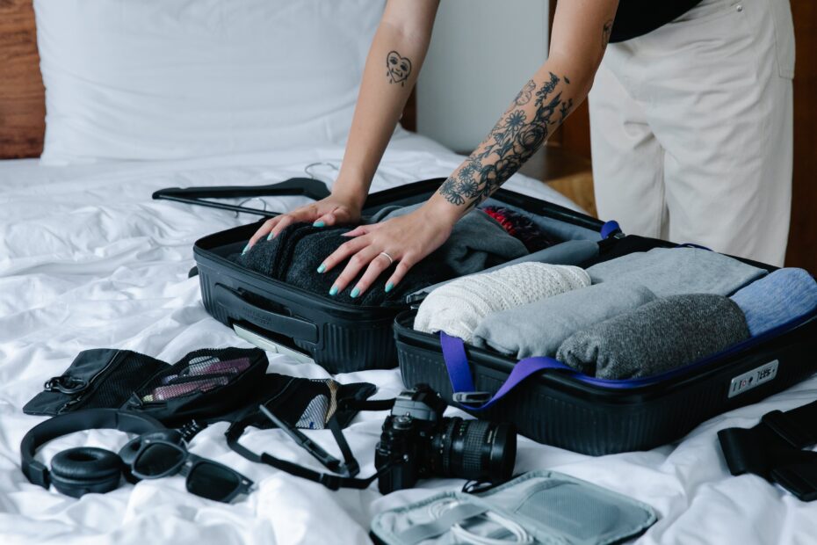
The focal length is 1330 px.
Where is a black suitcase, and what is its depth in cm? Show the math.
Position in the image: (308, 308)
Edges: (203, 294), (596, 238)
Apparent size = √((596 - 203)² + (294 - 238)²) = 397 px
Real size ≈ 57.8 cm
Distance = focal length × real size / apparent size = 1330 × 57.8 / 397 = 193.6 cm
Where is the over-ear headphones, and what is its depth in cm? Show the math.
Position in the image: (83, 460)
Edges: (22, 468), (175, 432)
Apparent size = √((175 - 22)² + (468 - 432)²) = 157 px
Real size ≈ 18.7 cm
Distance = focal length × real size / apparent size = 1330 × 18.7 / 157 = 158.4 cm
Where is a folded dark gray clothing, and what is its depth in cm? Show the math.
Position in the image: (656, 337)
Edges: (560, 359), (744, 317)
Apparent size = √((744 - 560)² + (359 - 317)²) = 189 px
Real size ≈ 22.9 cm
Distance = focal length × real size / apparent size = 1330 × 22.9 / 189 = 161.1 cm
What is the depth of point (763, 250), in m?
2.480
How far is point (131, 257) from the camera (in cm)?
237.0
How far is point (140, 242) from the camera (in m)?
2.410
